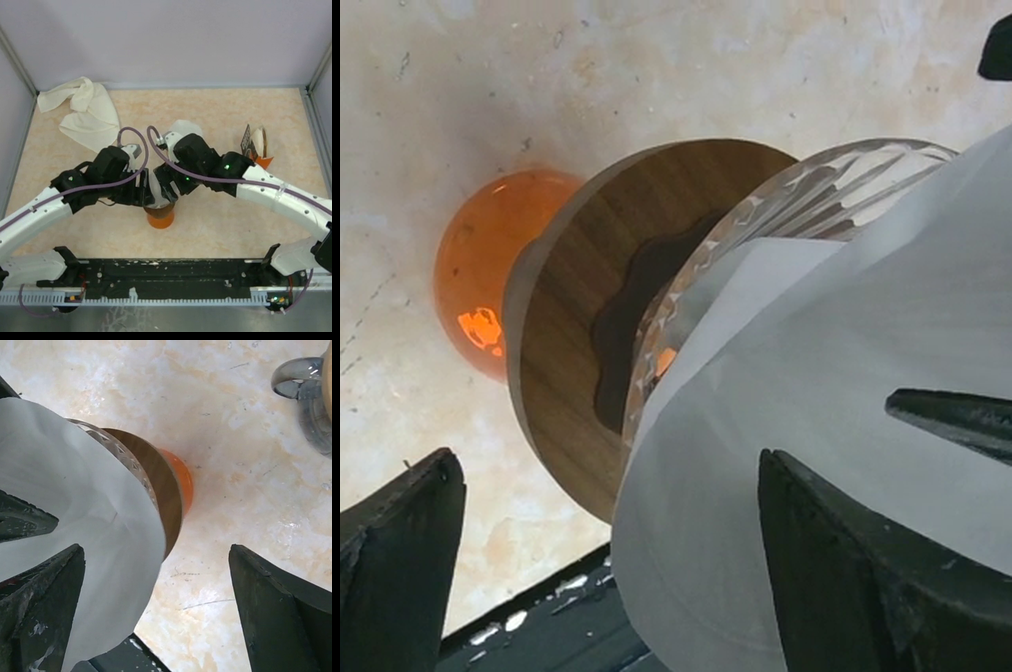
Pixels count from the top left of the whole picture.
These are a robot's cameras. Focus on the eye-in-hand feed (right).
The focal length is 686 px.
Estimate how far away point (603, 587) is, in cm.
34.7
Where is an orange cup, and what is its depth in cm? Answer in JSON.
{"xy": [482, 285], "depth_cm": 27.6}
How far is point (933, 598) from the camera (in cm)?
7.3
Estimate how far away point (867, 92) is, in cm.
33.4
